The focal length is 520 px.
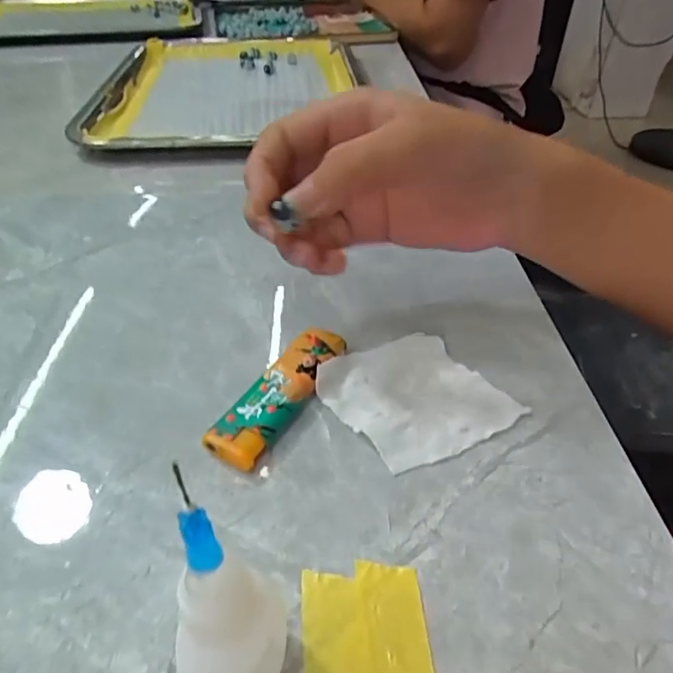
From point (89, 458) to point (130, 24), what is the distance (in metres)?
0.852

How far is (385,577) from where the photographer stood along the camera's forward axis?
16.9 centimetres

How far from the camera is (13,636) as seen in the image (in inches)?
6.09

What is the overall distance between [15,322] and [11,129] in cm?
27.7

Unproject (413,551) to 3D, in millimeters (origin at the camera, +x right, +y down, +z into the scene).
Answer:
(26, 72, 176)

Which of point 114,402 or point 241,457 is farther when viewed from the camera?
point 114,402

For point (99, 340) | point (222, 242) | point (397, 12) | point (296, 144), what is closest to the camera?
point (296, 144)

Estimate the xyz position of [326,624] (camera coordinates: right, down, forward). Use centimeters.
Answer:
(-0.3, 8.7, 15.8)

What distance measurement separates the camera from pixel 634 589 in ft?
0.550

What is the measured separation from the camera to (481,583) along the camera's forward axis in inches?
6.60

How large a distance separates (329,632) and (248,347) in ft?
0.436

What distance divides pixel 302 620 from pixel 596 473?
0.401 feet

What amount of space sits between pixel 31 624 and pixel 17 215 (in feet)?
0.918

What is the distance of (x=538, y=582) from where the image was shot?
0.552 feet

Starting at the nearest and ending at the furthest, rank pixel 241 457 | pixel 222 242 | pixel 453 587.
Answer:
pixel 453 587, pixel 241 457, pixel 222 242

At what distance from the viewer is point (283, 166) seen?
0.213 metres

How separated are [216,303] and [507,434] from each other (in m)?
0.159

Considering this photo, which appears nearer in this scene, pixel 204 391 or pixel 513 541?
pixel 513 541

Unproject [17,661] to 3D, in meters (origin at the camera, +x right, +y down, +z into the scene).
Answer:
(-0.092, 0.093, 0.150)

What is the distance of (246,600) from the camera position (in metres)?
0.116

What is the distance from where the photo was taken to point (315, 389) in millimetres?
226

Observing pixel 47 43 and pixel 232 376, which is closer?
pixel 232 376

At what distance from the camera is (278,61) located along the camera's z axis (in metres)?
0.615
